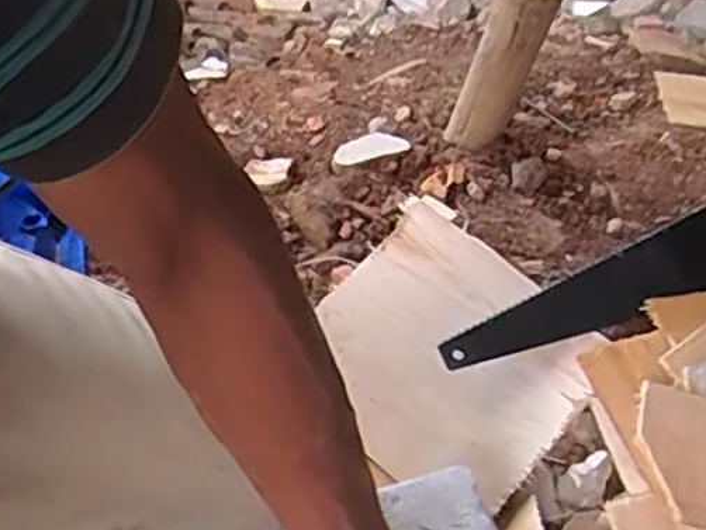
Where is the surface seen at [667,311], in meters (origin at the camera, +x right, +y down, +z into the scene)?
(0.256, 0.038, 0.660)

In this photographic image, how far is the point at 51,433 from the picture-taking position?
439mm

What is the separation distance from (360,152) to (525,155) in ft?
0.592

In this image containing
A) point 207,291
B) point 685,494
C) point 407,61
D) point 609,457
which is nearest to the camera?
point 207,291

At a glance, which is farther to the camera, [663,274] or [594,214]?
[594,214]

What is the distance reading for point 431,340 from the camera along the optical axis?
0.680 m

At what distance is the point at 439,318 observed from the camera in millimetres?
696

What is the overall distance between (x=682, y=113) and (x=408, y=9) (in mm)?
474

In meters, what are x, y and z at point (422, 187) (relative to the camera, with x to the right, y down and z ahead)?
(0.072, -0.080, 0.838)

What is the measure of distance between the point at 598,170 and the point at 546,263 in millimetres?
175

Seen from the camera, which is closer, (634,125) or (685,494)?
(685,494)

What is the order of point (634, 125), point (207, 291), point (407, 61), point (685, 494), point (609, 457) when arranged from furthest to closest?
1. point (407, 61)
2. point (634, 125)
3. point (609, 457)
4. point (685, 494)
5. point (207, 291)

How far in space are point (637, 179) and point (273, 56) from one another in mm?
570

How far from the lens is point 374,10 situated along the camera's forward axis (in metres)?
1.283

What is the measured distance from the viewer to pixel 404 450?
0.674 meters

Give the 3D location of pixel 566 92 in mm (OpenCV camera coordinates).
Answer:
(277, -225, 1055)

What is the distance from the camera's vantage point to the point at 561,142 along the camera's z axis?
3.047ft

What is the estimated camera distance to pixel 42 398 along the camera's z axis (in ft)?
1.431

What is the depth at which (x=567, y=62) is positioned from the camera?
1148mm

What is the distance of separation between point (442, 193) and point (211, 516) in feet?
1.537

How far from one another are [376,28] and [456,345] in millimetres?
731

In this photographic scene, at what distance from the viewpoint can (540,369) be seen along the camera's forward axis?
26.99 inches

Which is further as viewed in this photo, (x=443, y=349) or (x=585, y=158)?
(x=585, y=158)
